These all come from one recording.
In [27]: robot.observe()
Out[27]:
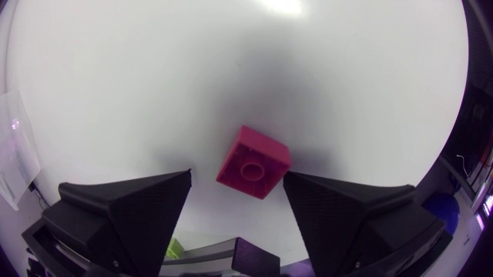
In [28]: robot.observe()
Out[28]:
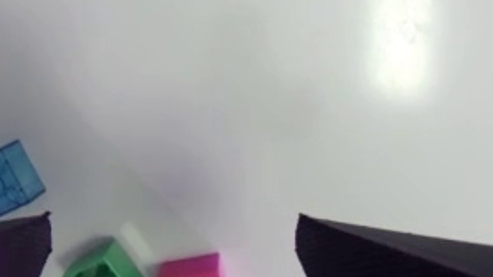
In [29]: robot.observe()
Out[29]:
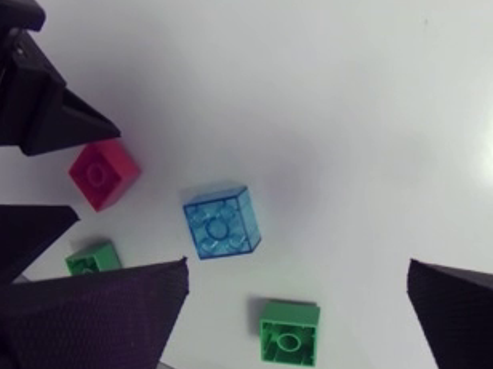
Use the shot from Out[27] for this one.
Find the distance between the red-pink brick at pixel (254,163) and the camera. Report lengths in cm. 9.9 centimetres.
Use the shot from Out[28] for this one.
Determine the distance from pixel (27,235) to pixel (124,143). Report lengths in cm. 10.0 centimetres.
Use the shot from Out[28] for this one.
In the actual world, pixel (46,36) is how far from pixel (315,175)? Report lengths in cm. 14.9 centimetres.
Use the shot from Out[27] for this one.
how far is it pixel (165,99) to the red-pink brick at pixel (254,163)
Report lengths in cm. 6.9 centimetres.
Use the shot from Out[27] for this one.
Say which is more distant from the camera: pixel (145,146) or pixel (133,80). Pixel (145,146).
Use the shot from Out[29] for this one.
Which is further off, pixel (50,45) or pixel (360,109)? Pixel (50,45).
